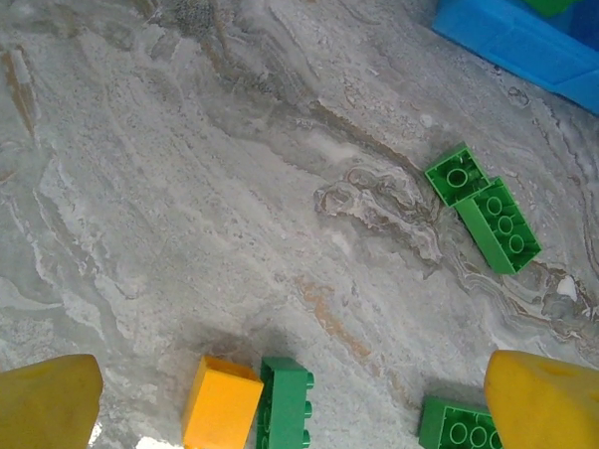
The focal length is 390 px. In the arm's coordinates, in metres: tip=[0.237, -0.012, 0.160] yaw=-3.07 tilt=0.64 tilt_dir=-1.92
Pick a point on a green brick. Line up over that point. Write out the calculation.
Green brick: at (286, 411)
Where the gripper would land: (219, 318)
Offset right in the image ≈ 0.033 m
Offset up in the image ≈ -0.048 m
Image right, in the arm's axes = (cos(yaw), sin(yaw)) = (cos(-3.07), sin(-3.07)) = (-0.997, -0.072)
Image up, in the arm's axes = (-sin(yaw), cos(yaw)) = (0.072, -0.997)
Move = offset right × image right + offset up × image up = 0.033 × (-0.997, -0.072) + (-0.048) × (0.072, -0.997) = (-0.036, 0.045) m
Goal = tip + move = (0.237, -0.012) + (-0.036, 0.045) = (0.201, 0.033) m
Length of the move = √((-0.036)² + 0.045²) = 0.058 m
Lined up before the move (within 0.02 m)? 0.058 ≥ 0.02, so no
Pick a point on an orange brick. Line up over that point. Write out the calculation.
Orange brick: at (222, 407)
Where the gripper would land: (219, 318)
Offset right in the image ≈ -0.002 m
Offset up in the image ≈ -0.043 m
Image right, in the arm's axes = (cos(yaw), sin(yaw)) = (cos(-3.07), sin(-3.07)) = (-0.997, -0.072)
Image up, in the arm's axes = (-sin(yaw), cos(yaw)) = (0.072, -0.997)
Move = offset right × image right + offset up × image up = -0.002 × (-0.997, -0.072) + (-0.043) × (0.072, -0.997) = (-0.001, 0.043) m
Goal = tip + move = (0.237, -0.012) + (-0.001, 0.043) = (0.236, 0.031) m
Length of the move = √((-0.001)² + 0.043²) = 0.043 m
Lined up before the move (within 0.02 m)? 0.043 ≥ 0.02, so no
